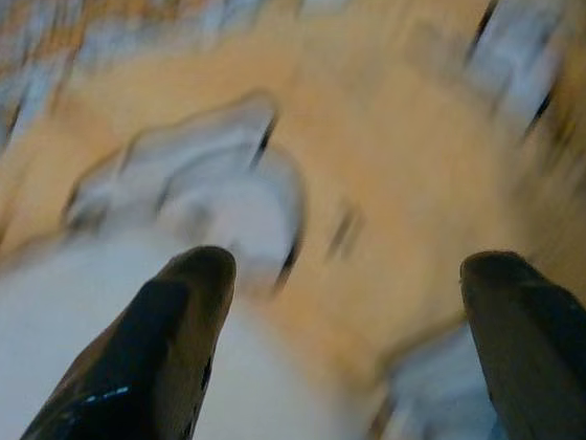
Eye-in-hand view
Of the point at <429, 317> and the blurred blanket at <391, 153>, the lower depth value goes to the point at <429, 317>.
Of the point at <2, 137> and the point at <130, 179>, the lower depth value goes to the point at <130, 179>.
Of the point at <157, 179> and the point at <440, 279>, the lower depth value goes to the point at <440, 279>.
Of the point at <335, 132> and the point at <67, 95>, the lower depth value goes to the point at <335, 132>.
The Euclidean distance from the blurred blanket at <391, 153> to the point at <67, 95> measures 29.5 cm.
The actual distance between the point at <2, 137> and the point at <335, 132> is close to 42.4 cm.
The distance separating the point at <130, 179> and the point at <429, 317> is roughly 23.3 cm.
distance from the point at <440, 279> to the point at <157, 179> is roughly 20.8 cm
